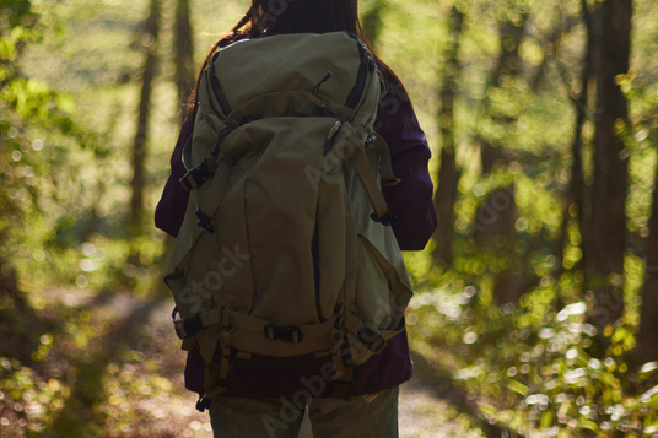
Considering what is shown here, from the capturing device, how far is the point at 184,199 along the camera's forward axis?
2.11 metres

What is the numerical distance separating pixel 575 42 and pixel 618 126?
1306 cm

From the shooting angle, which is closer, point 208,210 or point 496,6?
point 208,210

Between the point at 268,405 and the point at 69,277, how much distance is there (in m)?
10.7

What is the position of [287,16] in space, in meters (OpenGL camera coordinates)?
(-0.11, 0.56, -2.20)

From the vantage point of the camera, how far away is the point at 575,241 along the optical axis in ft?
35.0

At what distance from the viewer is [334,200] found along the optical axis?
192cm

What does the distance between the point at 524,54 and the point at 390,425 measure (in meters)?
14.7

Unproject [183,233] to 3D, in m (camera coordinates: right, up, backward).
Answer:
(-0.37, -0.04, -2.00)

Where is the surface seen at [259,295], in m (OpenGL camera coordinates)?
(-0.17, -0.18, -1.93)

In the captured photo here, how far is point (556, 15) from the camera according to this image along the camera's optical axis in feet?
36.2

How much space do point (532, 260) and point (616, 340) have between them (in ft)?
28.1

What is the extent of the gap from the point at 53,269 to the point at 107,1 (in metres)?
5.29

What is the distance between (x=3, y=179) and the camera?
6072 mm

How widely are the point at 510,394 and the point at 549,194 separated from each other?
449 inches

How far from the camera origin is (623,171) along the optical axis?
23.5 feet

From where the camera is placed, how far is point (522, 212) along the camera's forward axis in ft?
59.3

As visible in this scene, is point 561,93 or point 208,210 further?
point 561,93

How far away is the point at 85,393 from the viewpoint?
18.9 ft

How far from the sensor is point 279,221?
6.20ft

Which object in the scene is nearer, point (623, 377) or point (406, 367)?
point (406, 367)

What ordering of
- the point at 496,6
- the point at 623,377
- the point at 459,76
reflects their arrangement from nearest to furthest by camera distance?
the point at 623,377, the point at 496,6, the point at 459,76

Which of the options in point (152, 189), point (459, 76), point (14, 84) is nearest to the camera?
point (14, 84)
